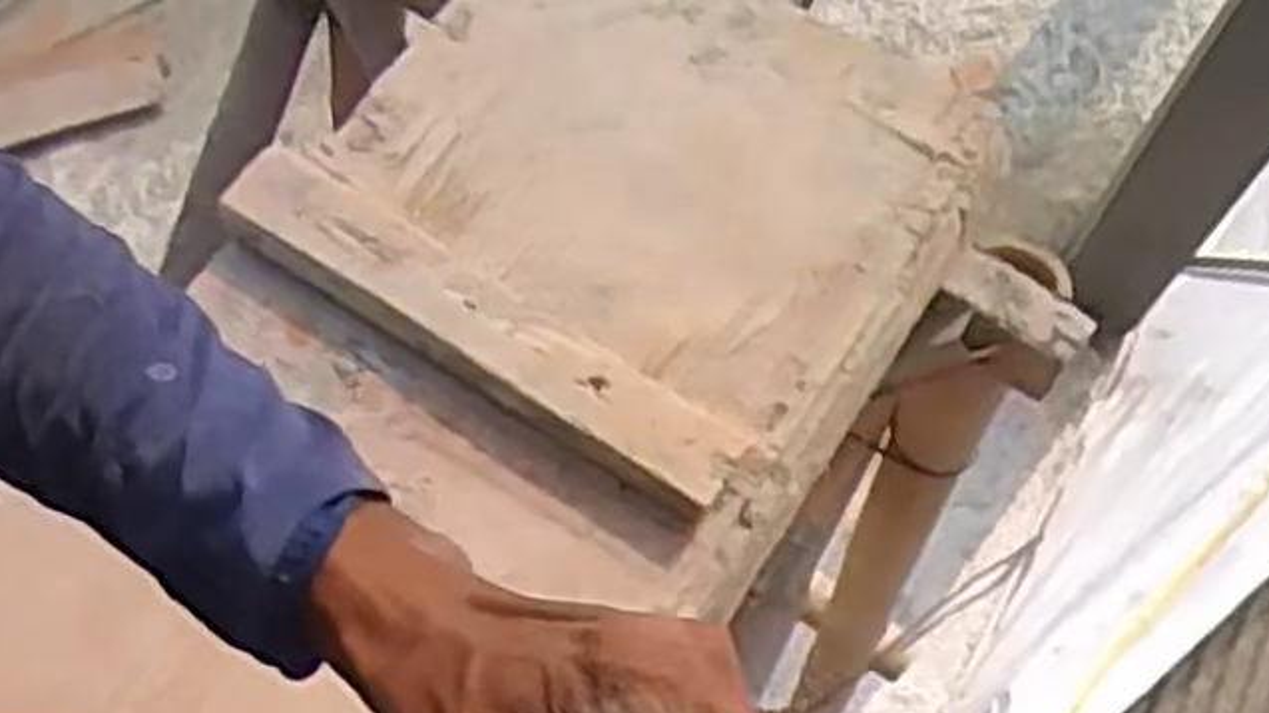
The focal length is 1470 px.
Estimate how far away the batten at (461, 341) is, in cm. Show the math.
Endpoints: (239, 178), (724, 481)
True size ≈ 29.0 cm
Size in pixels = √((724 - 239)² + (481 - 178)²) = 572 px
Distance from the camera = focal length × true size / size in pixels = 1470 × 29.0 / 572 = 74.5 cm
